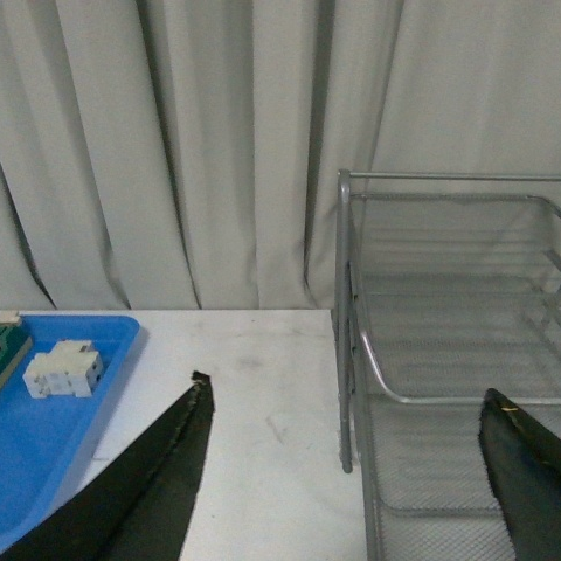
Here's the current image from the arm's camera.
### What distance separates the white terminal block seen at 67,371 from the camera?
20.8 inches

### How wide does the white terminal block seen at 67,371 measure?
3.3 inches

